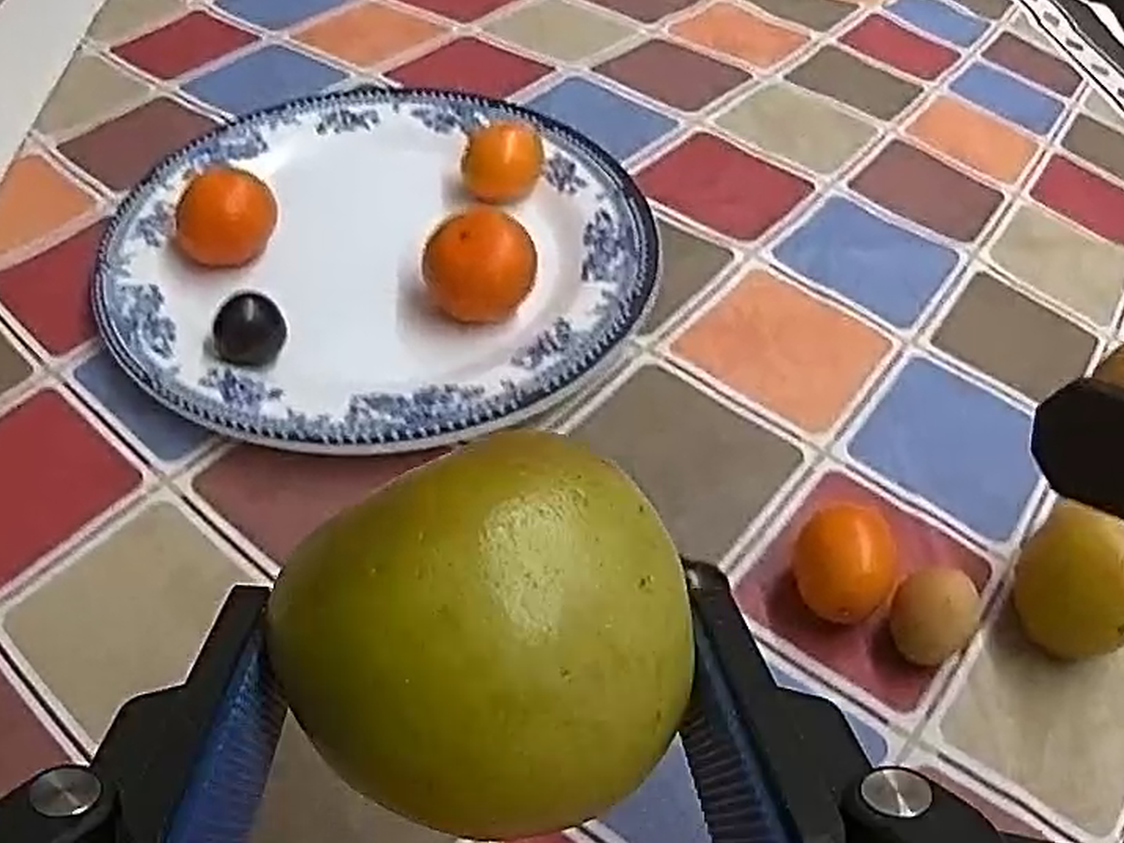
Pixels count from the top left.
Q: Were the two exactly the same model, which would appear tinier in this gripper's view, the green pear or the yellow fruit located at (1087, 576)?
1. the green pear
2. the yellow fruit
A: 2
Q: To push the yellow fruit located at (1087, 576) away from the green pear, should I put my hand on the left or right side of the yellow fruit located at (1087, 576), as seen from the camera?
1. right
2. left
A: 2
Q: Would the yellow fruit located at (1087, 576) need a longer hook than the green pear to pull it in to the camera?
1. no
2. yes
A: 2
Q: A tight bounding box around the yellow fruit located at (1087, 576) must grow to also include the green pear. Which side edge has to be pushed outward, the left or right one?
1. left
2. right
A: 1
